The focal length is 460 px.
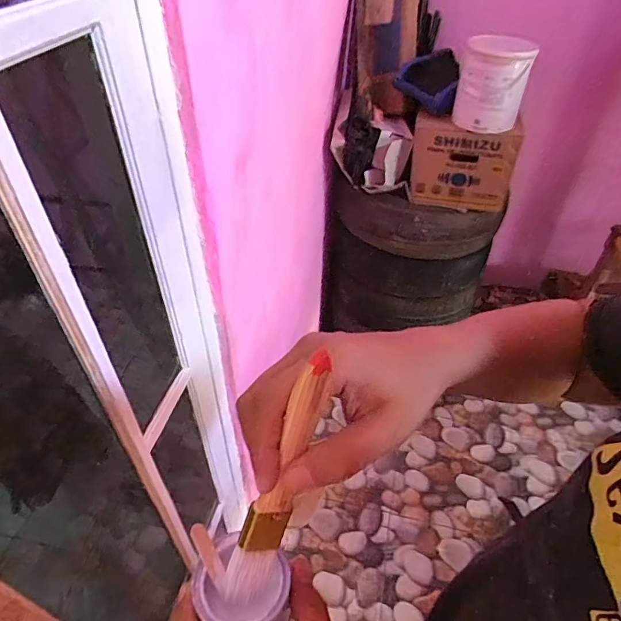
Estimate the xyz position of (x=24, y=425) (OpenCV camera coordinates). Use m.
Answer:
(-0.915, 0.369, 1.462)

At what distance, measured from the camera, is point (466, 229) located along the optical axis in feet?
4.761

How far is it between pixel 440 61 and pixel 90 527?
5.682 ft

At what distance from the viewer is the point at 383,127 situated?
1360mm

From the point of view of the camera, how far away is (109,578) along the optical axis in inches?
51.65

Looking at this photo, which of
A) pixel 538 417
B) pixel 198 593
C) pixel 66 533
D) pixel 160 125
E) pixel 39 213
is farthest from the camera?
pixel 66 533

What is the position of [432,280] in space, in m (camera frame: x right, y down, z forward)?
(0.436, -0.106, 1.630)

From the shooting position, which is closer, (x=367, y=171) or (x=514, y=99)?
(x=514, y=99)

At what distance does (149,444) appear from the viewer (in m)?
0.623

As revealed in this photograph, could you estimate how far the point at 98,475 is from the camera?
1.497 m

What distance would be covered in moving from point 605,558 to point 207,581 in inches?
9.29

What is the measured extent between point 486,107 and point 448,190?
0.801 ft

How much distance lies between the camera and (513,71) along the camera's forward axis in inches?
45.74

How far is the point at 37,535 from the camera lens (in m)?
1.320

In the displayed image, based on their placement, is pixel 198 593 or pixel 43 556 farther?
pixel 43 556

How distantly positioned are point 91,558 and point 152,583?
19.3 cm

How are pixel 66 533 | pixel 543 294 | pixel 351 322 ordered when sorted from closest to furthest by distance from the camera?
pixel 66 533, pixel 351 322, pixel 543 294

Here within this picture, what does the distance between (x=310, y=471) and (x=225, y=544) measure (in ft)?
0.323

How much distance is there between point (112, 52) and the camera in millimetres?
406

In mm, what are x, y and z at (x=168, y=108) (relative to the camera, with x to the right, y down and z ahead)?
(-159, -226, 510)

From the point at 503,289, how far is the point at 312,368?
2.086 metres

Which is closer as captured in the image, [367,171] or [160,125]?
[160,125]

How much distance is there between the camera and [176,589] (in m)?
1.371
